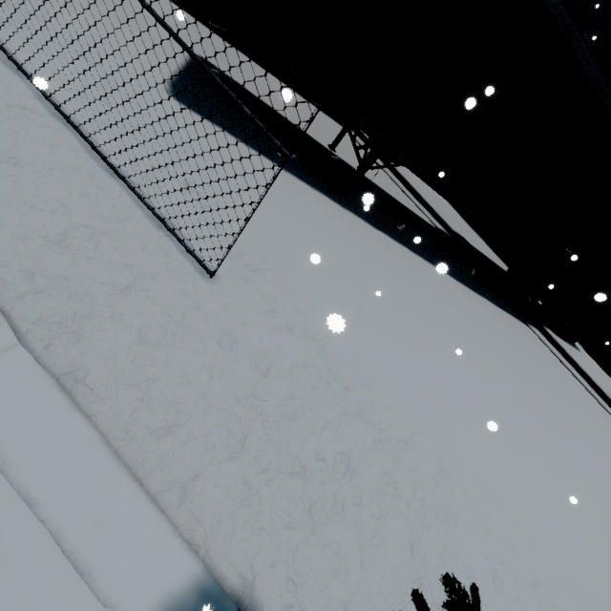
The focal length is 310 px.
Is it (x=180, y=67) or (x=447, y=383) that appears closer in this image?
(x=447, y=383)

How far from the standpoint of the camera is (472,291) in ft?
28.3

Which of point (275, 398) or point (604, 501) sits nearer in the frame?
point (275, 398)

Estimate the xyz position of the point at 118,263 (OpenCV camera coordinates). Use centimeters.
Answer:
(-153, -35, 250)

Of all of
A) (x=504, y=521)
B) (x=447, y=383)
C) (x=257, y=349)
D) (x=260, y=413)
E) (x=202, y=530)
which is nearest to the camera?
(x=202, y=530)

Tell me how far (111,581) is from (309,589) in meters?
1.25

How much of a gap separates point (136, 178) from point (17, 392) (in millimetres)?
2417

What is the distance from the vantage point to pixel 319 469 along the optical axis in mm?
2531

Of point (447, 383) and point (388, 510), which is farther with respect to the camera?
point (447, 383)

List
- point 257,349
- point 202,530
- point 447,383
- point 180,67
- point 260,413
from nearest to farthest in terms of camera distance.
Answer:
point 202,530
point 260,413
point 257,349
point 447,383
point 180,67

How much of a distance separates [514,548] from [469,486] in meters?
0.74

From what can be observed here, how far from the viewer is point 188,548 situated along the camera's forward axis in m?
1.63

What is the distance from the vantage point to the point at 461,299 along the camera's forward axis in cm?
766

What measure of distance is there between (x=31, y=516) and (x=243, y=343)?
5.51ft

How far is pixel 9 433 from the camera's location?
1458mm

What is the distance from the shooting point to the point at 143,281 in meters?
2.55

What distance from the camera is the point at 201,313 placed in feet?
8.89

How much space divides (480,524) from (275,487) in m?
2.60

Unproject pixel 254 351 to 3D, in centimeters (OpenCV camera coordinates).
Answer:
(-47, 43, 282)

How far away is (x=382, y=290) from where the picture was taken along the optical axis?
534cm

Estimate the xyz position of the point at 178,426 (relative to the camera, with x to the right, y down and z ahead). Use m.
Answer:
(-0.87, 0.82, 2.09)

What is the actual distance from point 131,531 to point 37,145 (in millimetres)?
3159

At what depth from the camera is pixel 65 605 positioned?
1.29 meters
